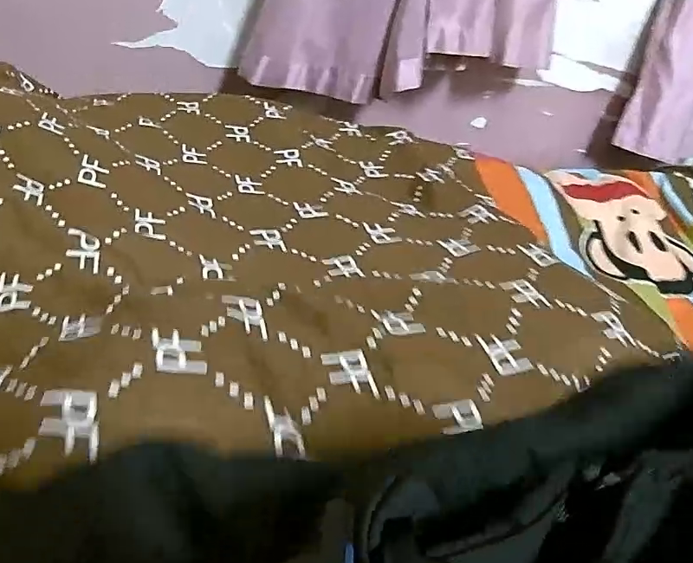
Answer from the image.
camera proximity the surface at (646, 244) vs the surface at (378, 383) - The surface at (378, 383)
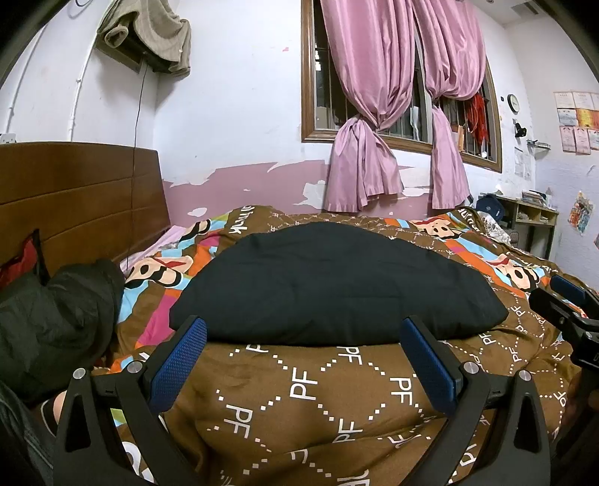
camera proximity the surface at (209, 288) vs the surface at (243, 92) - The surface at (209, 288)
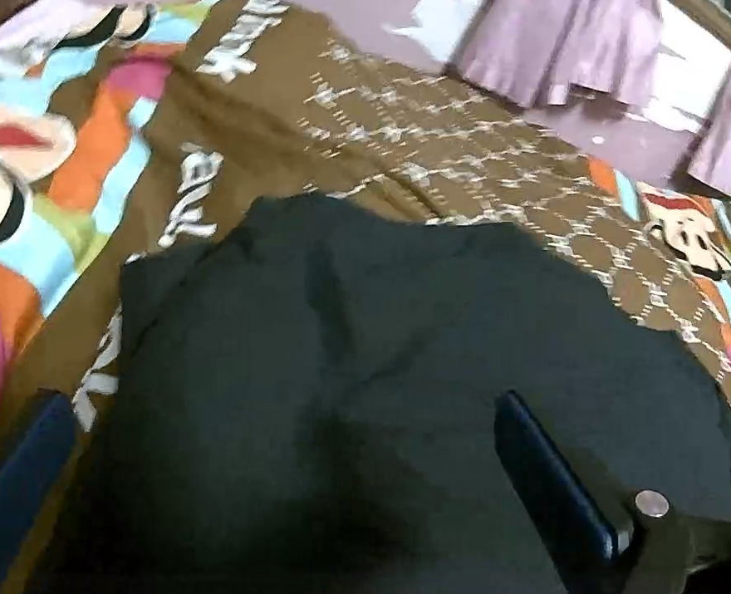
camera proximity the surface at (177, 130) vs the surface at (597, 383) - The surface at (597, 383)
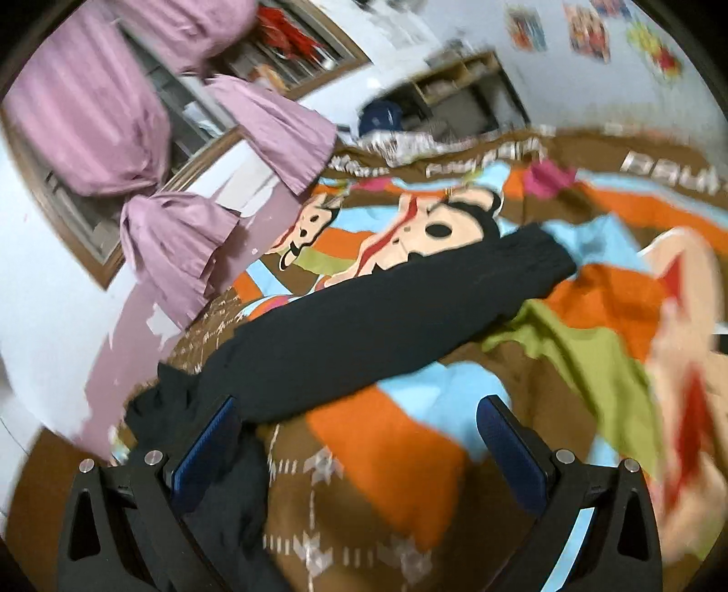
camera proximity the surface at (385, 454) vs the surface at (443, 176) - The surface at (385, 454)
